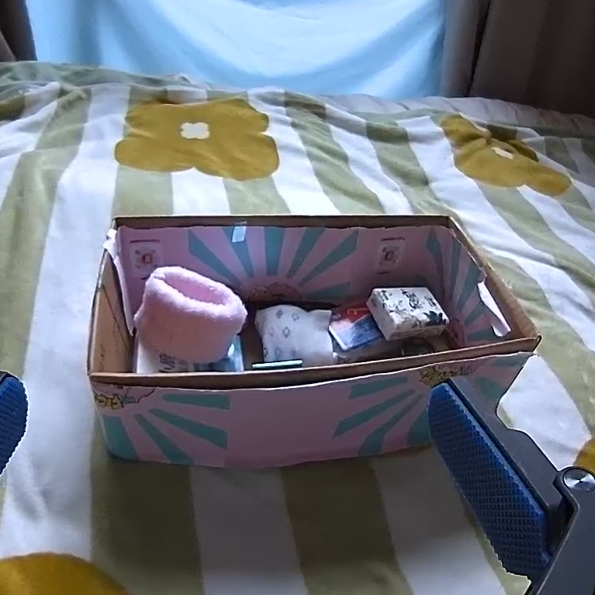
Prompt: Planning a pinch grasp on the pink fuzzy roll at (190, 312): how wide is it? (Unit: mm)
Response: About 75 mm, judging by the image.

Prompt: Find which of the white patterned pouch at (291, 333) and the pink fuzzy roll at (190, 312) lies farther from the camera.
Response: That's the white patterned pouch.

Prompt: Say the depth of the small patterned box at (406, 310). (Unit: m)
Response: The small patterned box at (406, 310) sits about 0.389 m away.

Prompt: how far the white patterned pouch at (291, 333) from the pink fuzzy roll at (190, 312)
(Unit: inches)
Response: Close to 3.8 in.

